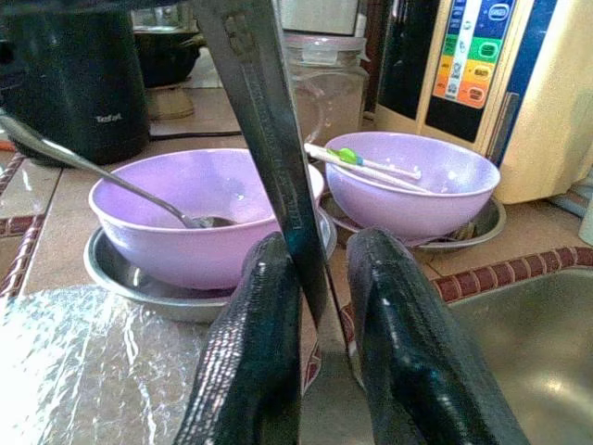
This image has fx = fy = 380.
Q: The surface at 535,358 vs the flat metal handle at 269,120: is the first one nearer the camera? True or false?
A: False
Q: Estimate depth: the surface at 27,245.
A: 28.9 cm
Q: What's the camera's distance to the surface at 334,119?
A: 43.6 cm
Q: How far from the camera would you say the surface at 58,102 is?
A: 38.0 cm
